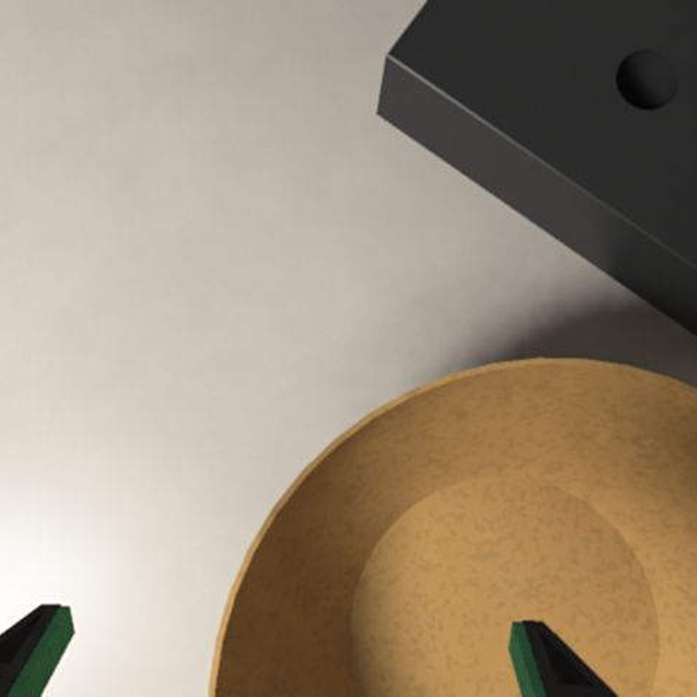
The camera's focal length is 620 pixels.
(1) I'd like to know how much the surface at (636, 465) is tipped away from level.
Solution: 51 degrees
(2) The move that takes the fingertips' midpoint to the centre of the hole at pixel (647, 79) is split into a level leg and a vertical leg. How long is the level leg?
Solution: 6.3 in
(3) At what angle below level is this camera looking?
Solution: 85 degrees
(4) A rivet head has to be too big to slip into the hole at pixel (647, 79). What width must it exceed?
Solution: 0.7 in
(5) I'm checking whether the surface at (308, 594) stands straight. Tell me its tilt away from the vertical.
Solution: 39 degrees
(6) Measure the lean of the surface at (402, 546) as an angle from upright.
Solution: 90 degrees
